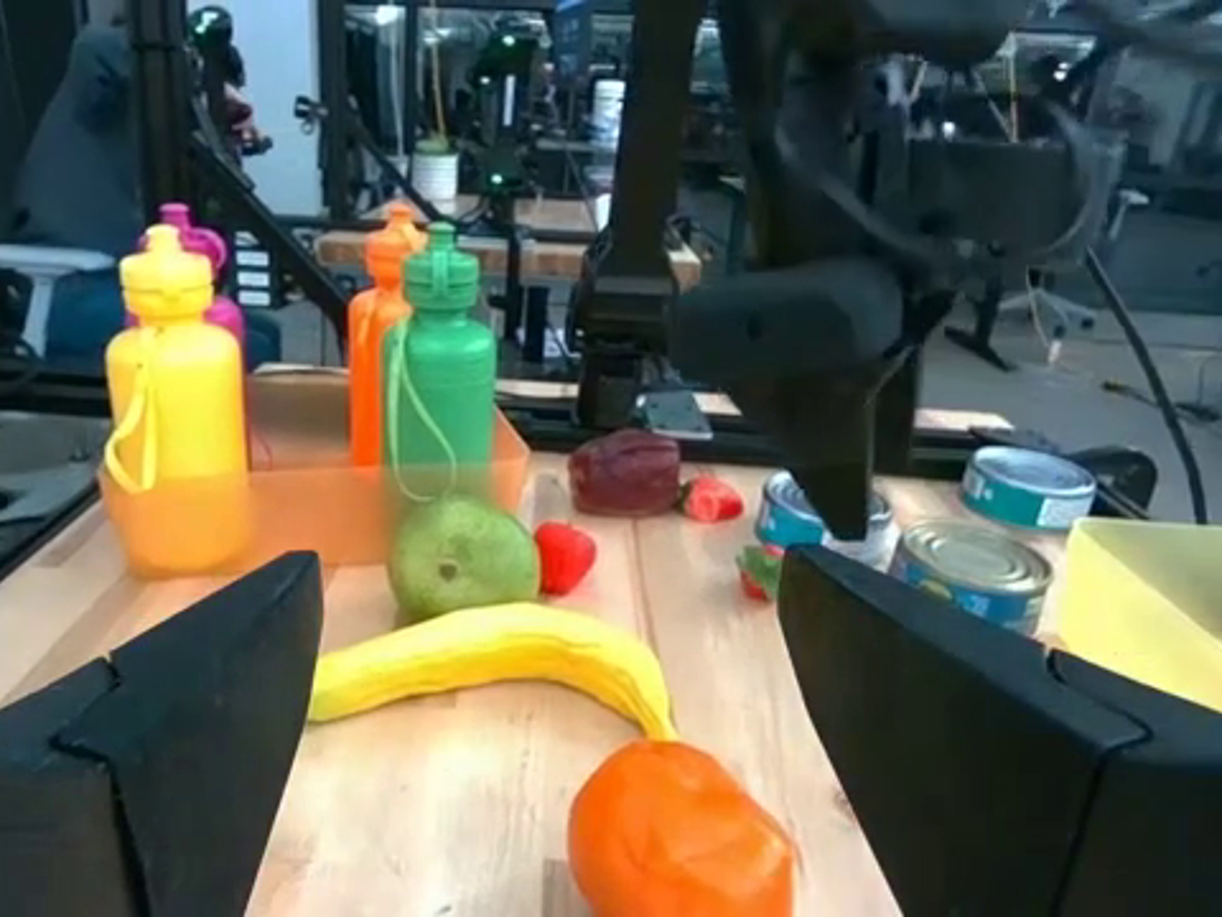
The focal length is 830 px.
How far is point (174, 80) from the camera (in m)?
0.604
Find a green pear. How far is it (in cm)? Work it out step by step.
Location: (464, 561)
Edges: (387, 567), (532, 540)
Apparent size = √((532 − 387)² + (567 − 540)²) = 147 px
Real size ≈ 7.7 cm
Depth = focal length × real size / apparent size = 830 × 7.7 / 147 = 43.5 cm
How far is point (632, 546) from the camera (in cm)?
55.0
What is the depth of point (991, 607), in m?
0.443
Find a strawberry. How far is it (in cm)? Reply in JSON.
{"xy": [566, 548], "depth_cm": 48.8}
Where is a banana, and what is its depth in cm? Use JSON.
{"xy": [510, 640], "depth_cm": 39.7}
